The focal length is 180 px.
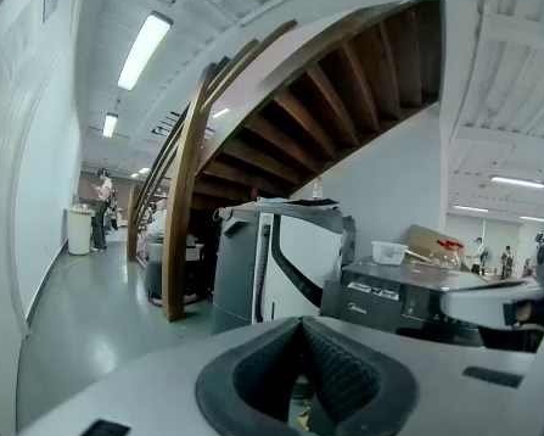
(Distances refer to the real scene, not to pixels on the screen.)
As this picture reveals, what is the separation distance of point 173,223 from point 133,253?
7.174 ft

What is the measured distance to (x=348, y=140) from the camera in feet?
5.743

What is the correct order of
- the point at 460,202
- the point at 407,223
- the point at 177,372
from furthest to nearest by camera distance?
the point at 460,202, the point at 407,223, the point at 177,372

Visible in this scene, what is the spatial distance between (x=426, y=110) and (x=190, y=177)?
249.8 cm

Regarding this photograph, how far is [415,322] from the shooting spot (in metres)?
0.367

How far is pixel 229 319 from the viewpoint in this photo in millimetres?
936

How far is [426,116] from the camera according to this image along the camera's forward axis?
4.804 feet

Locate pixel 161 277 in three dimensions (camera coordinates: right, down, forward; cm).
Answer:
(-108.6, 54.8, 163.0)

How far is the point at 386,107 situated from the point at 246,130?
139.0cm

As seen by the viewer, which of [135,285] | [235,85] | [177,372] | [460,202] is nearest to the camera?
[177,372]

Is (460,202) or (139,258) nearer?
(139,258)

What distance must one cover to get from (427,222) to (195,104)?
2.417 metres

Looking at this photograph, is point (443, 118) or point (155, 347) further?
point (443, 118)

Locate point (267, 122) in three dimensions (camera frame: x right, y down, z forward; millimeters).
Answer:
(-54, -761, 1394)

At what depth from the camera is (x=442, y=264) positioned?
85.0 centimetres

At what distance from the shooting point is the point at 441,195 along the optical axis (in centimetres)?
139.3

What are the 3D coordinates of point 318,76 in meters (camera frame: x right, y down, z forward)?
(0.280, -0.980, 1.067)

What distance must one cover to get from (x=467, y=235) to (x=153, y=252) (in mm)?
6242

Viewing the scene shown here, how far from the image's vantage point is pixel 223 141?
1.291 metres

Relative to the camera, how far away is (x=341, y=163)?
1958 millimetres

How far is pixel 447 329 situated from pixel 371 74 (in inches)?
68.50

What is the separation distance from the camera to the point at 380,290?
0.475 metres

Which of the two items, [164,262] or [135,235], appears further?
[135,235]
